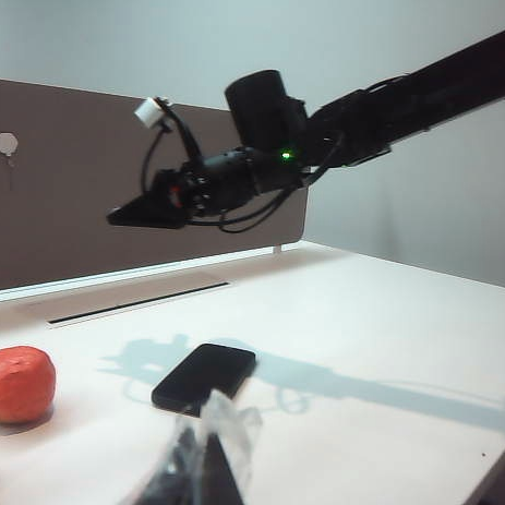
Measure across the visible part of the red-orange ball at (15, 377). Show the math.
Physical span: about 6.9 cm
Opposite edges: (15, 347), (15, 422)
Span in the image = 422 - 347 = 75 px
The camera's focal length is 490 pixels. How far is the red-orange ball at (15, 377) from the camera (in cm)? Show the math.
Depth = focal length * physical span / span in the image = 490 * 6.9 / 75 = 45.1 cm
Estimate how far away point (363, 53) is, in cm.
141.4
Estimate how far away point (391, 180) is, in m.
1.439
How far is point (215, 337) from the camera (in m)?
0.716
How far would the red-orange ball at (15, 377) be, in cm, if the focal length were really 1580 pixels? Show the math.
Depth = focal length * physical span / span in the image = 1580 * 6.9 / 75 = 145.4 cm
